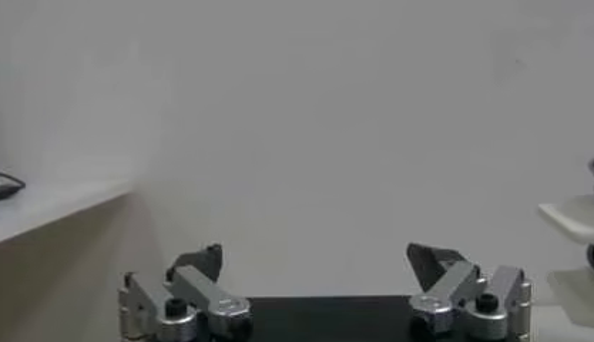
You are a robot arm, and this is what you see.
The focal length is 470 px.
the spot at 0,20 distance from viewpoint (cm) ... 68.1
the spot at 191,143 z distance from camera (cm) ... 66.5
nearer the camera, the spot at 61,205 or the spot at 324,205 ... spot at 61,205
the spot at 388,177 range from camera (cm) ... 63.4
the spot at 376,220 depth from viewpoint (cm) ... 64.4
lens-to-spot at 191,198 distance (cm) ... 67.6
